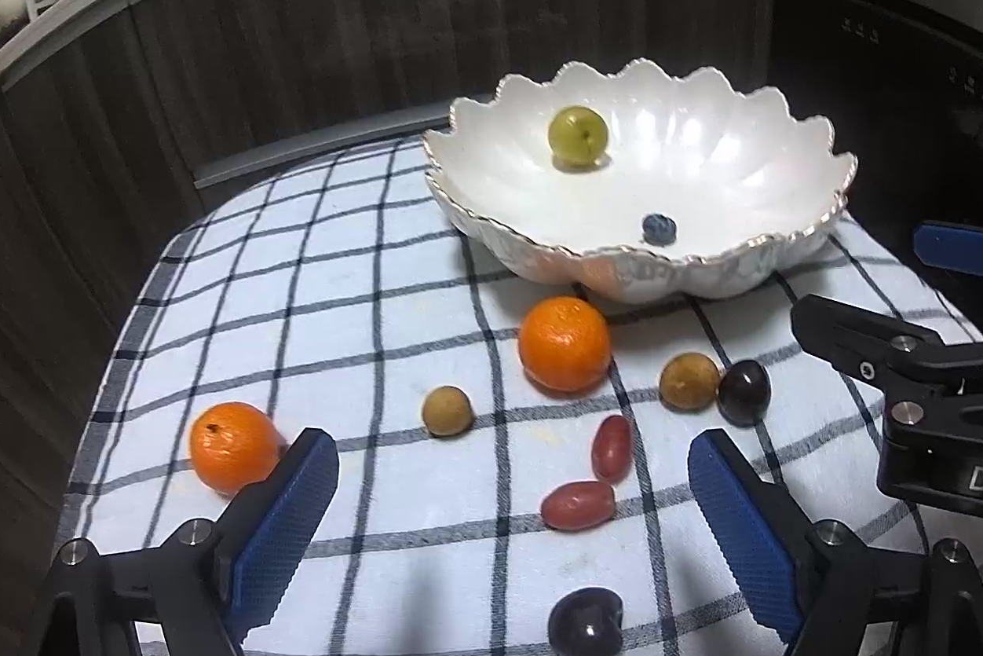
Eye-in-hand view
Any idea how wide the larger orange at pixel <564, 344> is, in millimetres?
43 millimetres
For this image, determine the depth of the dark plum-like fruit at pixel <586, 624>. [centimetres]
12.9 centimetres
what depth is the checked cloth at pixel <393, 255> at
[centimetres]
32.6 centimetres
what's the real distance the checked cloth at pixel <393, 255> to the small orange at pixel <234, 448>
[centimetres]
17.8 centimetres
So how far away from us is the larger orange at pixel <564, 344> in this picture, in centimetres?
21.3 centimetres
